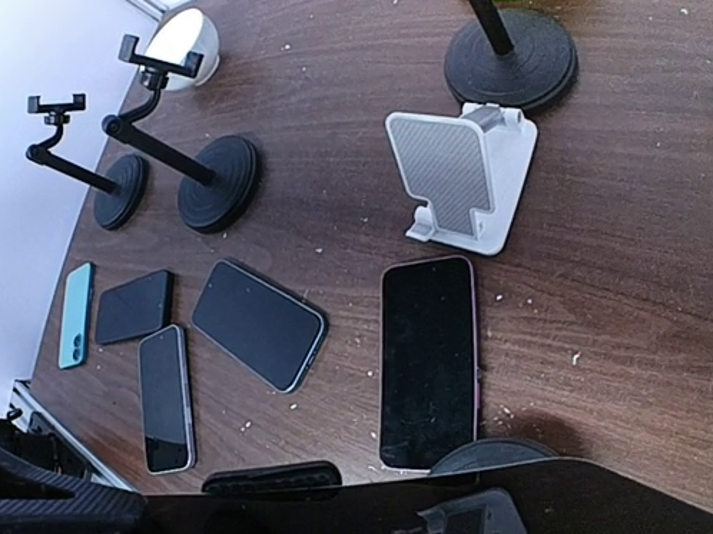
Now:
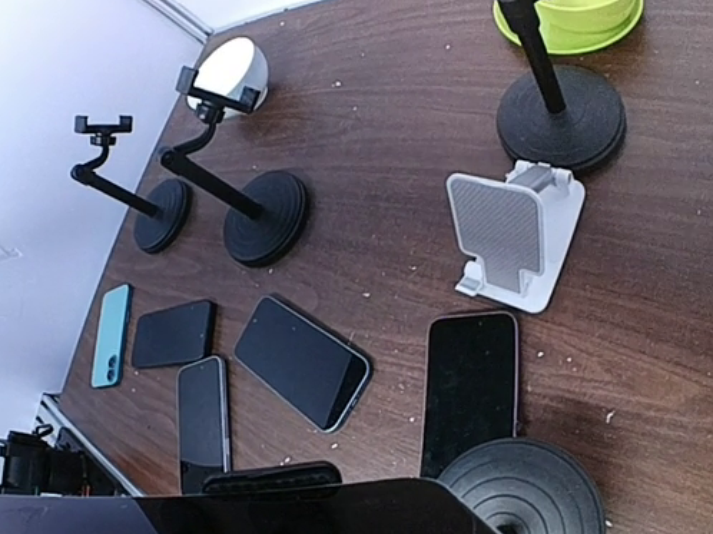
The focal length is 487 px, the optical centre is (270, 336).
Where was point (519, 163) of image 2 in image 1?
[466, 106]
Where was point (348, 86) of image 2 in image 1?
[297, 48]
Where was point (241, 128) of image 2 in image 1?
[194, 98]
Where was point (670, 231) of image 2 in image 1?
[629, 164]
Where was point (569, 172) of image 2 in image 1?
[518, 111]
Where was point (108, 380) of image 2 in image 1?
[74, 359]
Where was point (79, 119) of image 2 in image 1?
[32, 100]
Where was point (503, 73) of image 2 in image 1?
[449, 22]
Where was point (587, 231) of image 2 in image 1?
[542, 169]
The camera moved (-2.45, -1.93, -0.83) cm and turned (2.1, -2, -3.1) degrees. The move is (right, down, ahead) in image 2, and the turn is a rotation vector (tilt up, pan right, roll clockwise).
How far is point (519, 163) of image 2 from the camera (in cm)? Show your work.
Same point in image 1: (466, 106)
Lens distortion: too large to triangulate
Depth ≈ 31.9 cm
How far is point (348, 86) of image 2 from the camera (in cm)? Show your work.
Same point in image 1: (297, 48)
Lens distortion: too large to triangulate
Depth ≈ 49.6 cm
